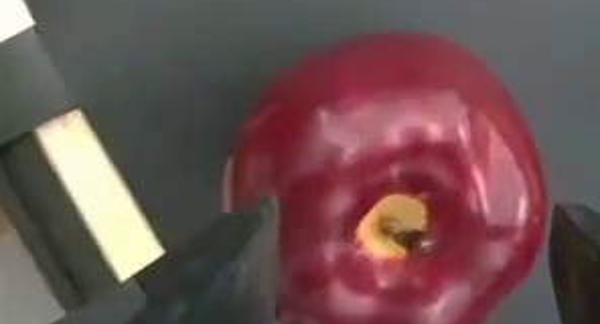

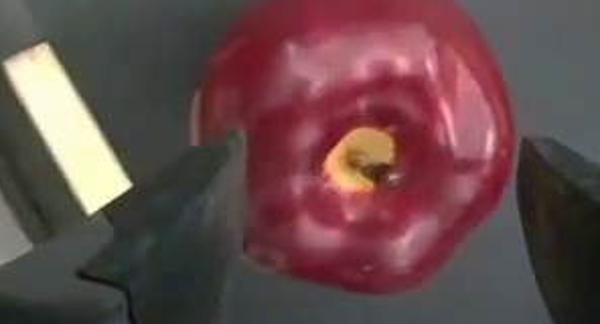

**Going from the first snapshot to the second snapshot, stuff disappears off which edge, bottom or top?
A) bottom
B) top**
B

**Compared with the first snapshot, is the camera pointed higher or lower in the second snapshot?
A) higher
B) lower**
B

